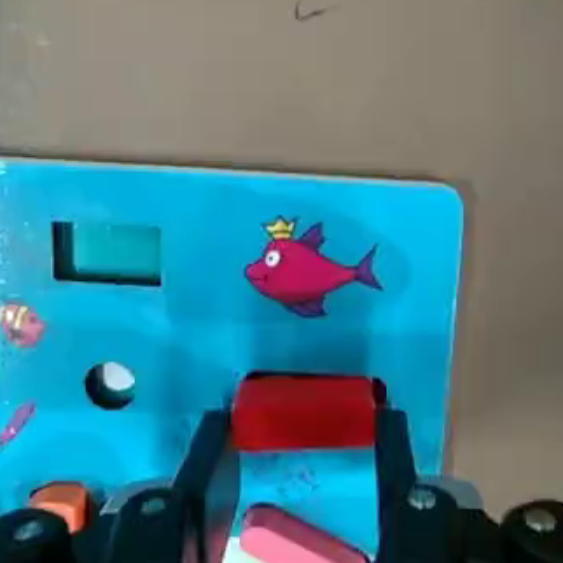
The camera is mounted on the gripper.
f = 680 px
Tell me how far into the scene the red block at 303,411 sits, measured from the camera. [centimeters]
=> Estimated at 14.8 centimeters.
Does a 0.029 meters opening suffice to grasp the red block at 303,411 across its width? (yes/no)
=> Yes.
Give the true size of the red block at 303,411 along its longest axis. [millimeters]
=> Estimated 33 millimeters.
